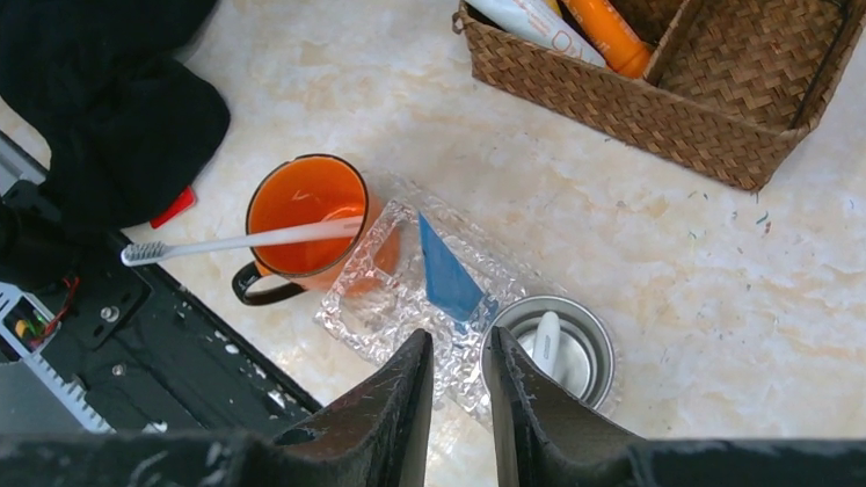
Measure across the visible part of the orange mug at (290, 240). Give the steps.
Real size ≈ 12.6 cm
Opposite edges: (248, 304), (345, 161)
Size in the image = √((345 − 248)² + (304 − 161)²) = 173 px
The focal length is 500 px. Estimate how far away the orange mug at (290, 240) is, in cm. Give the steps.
Distance from the camera = focal length × real size / size in the image = 500 × 12.6 / 173 = 36.4 cm
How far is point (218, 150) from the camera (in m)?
0.471
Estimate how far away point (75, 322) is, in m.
0.436
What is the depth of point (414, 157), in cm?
43.7
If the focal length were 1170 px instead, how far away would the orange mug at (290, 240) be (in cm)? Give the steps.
Distance from the camera = focal length × real size / size in the image = 1170 × 12.6 / 173 = 85.2 cm
